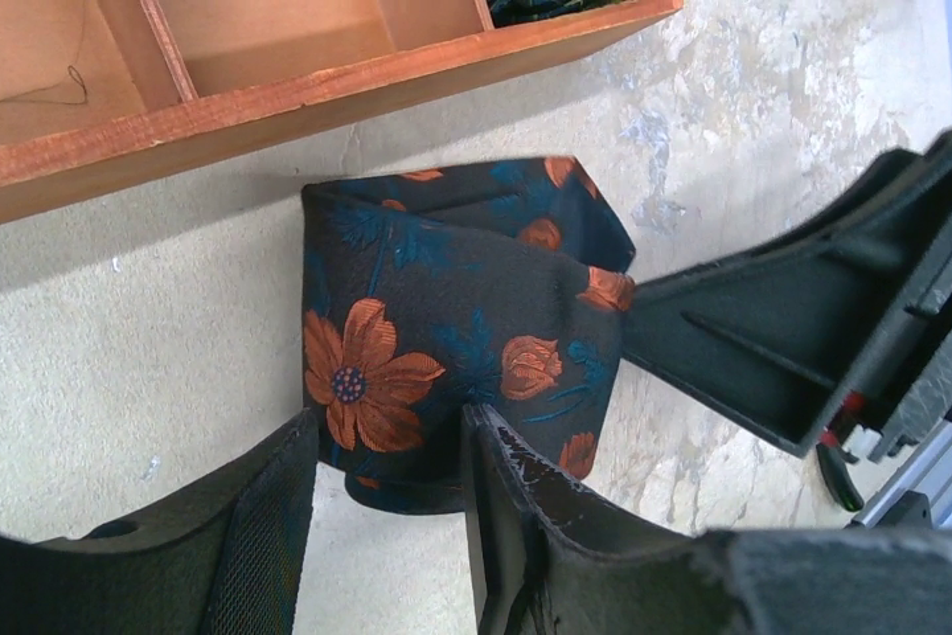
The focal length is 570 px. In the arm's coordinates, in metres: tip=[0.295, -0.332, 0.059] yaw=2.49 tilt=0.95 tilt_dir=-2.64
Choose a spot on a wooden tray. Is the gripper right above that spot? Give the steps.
Wooden tray: pixel (39, 102)
Spot straight below the gripper: (398, 419)
Offset right in the picture: about -0.082 m
Offset up in the picture: about 0.080 m
Picture right, in the arm's axes = (cos(yaw), sin(yaw)) = (cos(2.49), sin(2.49)) = (-0.795, 0.606)
Picture up, in the arm's axes = (-sin(yaw), cos(yaw)) = (-0.606, -0.795)
Move = offset right * picture right + offset up * picture up = -0.082 * (-0.795, 0.606) + 0.080 * (-0.606, -0.795) = (0.017, -0.113) m
Goal = tip + move = (0.295, -0.332) + (0.017, -0.113) = (0.312, -0.445) m
Length of the move = sqrt(0.017^2 + (-0.113)^2) = 0.114 m
Lined up (within 0.02 m)? 0.114 >= 0.02, so no
